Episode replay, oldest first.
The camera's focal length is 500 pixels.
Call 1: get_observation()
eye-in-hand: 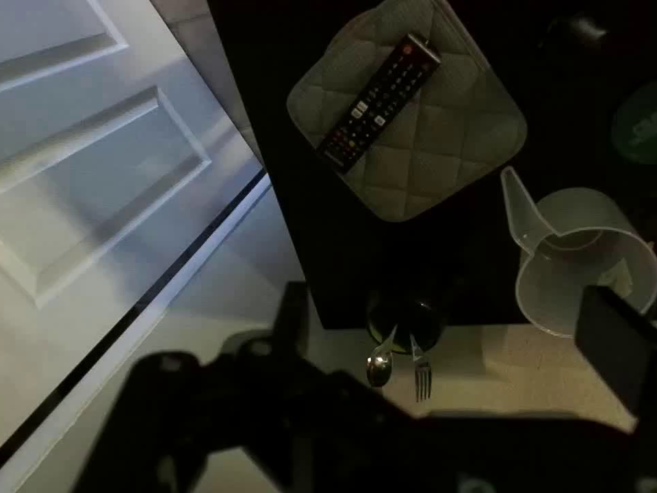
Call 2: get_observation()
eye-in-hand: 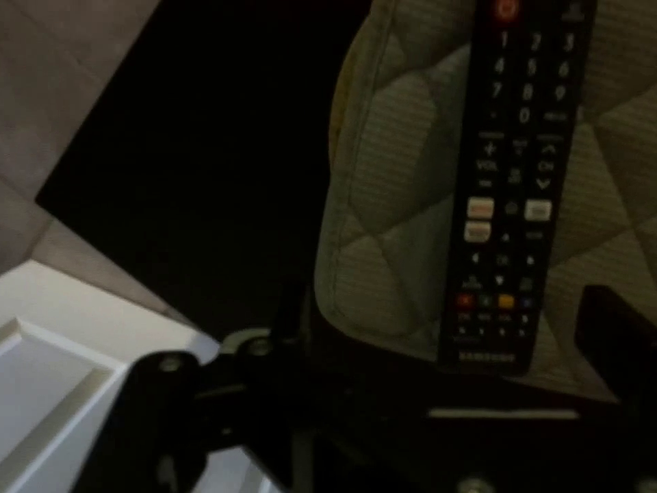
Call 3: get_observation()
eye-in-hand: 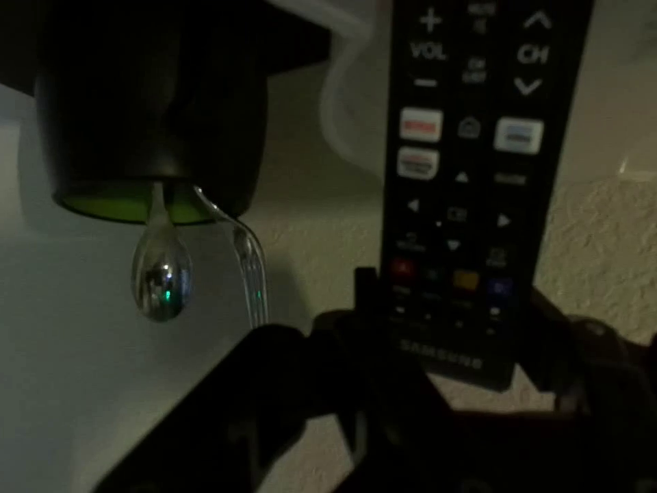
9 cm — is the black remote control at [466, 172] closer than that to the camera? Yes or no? No.
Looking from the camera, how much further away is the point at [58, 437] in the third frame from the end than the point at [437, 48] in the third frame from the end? About 28.2 cm.
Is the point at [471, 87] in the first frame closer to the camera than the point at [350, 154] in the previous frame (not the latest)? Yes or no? No.
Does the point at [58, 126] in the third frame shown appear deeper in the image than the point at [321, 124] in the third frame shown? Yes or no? No.
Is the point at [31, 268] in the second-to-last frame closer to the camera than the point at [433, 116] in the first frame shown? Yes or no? No.
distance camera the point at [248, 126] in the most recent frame About 23.5 cm.
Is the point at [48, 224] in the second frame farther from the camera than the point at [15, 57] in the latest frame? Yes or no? Yes.
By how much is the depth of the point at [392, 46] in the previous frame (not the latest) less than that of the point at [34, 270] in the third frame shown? 22.2 cm.
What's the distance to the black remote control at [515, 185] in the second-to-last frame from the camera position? About 19.8 cm.
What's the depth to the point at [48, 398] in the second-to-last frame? About 84.1 cm.
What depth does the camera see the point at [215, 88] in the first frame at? About 144.0 cm.
